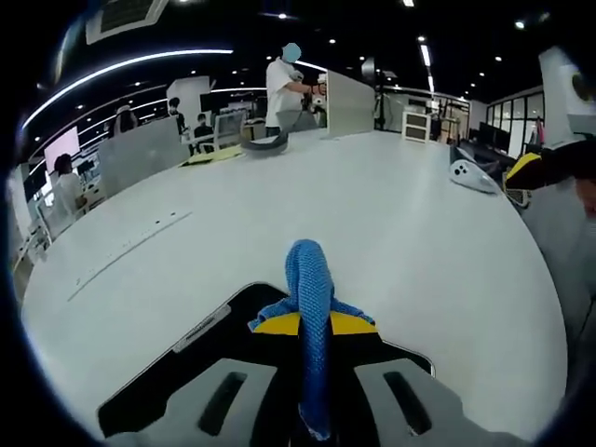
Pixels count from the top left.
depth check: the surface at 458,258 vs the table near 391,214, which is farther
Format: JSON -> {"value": "table near 391,214"}
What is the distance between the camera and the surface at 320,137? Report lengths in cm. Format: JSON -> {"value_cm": 97.0}
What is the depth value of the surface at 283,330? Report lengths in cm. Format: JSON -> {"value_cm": 8.3}
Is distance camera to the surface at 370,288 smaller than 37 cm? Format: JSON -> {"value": true}
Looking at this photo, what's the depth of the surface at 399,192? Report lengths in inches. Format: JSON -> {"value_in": 12.7}
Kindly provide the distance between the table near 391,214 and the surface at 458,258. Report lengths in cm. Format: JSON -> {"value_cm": 11.3}
